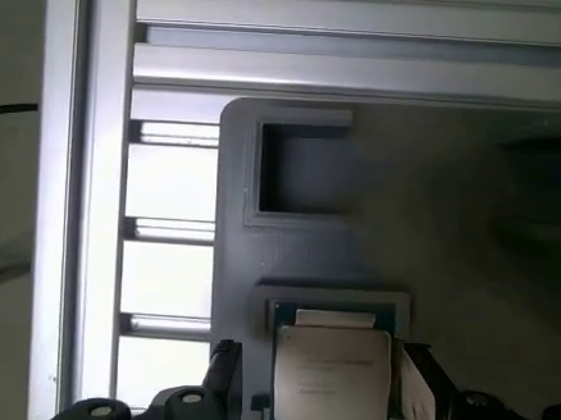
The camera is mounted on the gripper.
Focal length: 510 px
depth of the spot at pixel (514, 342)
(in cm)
19.8 cm

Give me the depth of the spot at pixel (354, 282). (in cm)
19.8 cm

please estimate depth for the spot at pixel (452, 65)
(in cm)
20.0 cm

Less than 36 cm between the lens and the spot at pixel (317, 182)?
Yes

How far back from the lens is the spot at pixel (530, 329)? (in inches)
7.8 in

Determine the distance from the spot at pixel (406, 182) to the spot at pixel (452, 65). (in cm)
5.1 cm

